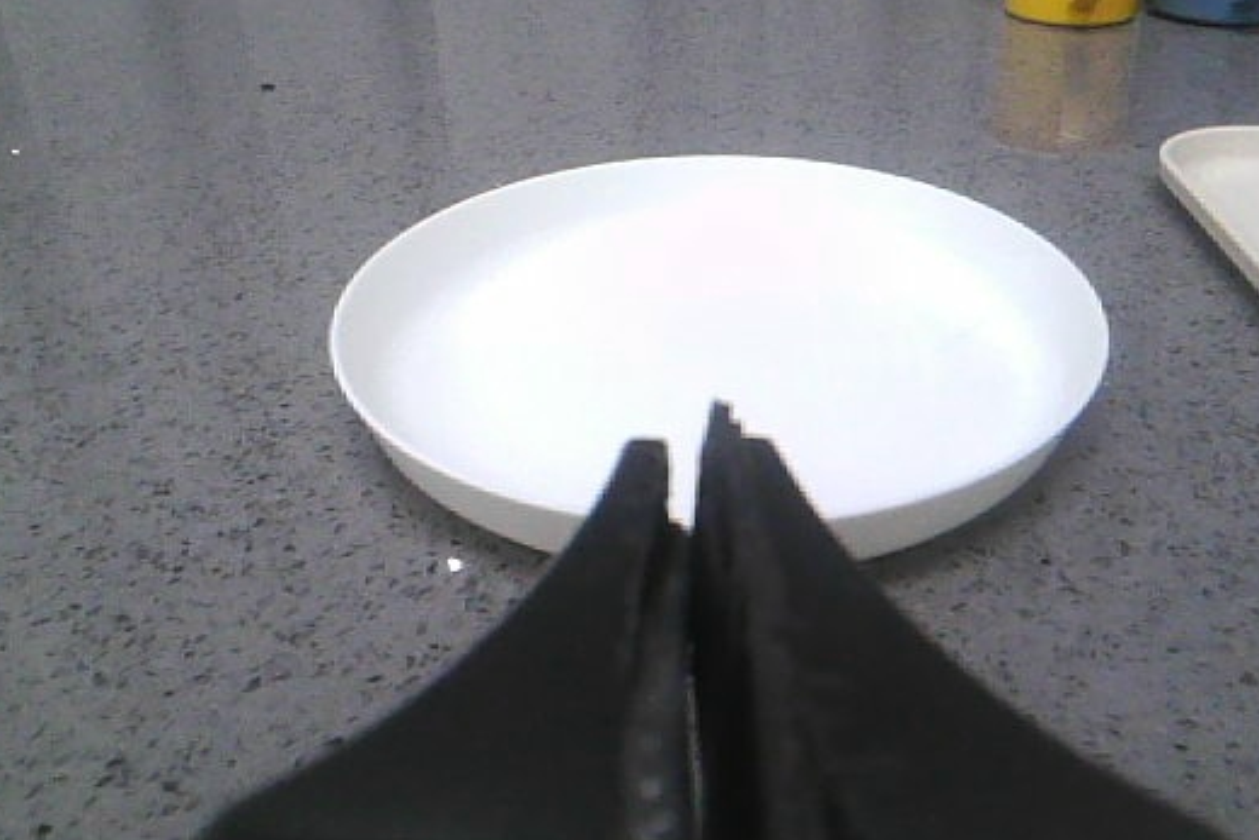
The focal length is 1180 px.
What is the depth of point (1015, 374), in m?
0.286
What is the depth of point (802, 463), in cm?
25.8
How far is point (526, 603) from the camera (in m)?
0.086
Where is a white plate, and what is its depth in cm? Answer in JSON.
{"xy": [887, 328], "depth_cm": 31.2}
